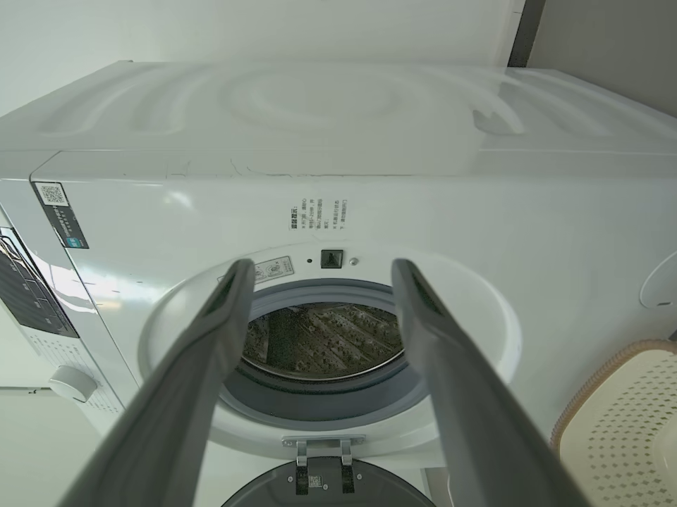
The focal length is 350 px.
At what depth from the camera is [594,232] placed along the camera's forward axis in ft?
1.088

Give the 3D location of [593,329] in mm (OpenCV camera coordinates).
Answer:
(303, 91, 428)

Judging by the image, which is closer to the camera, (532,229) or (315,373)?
(532,229)

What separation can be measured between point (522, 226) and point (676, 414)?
0.395m

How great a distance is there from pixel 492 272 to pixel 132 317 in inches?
14.49

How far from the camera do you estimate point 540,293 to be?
0.376m

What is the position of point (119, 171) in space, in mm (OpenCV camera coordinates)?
(-172, -65, 262)

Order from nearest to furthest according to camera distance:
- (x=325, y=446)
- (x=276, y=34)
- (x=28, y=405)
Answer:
(x=325, y=446) < (x=276, y=34) < (x=28, y=405)

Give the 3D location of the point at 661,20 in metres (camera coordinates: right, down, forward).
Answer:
(0.456, -0.330, 0.488)

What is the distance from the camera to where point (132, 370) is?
1.339 ft

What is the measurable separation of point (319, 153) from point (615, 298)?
36.2 cm

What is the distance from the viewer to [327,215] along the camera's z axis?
292 millimetres

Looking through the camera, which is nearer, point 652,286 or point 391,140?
point 391,140

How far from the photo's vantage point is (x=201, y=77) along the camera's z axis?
1.698ft

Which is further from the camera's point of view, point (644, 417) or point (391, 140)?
point (644, 417)

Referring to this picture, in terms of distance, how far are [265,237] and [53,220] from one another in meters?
0.177

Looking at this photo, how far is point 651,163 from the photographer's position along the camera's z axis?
32.8cm

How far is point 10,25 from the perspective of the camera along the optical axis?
628 mm

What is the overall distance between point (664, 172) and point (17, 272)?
0.608 meters

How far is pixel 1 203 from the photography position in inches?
10.34

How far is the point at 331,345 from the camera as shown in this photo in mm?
779

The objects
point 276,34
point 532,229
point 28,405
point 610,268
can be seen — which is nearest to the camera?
point 532,229

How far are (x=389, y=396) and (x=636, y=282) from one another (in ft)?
1.181
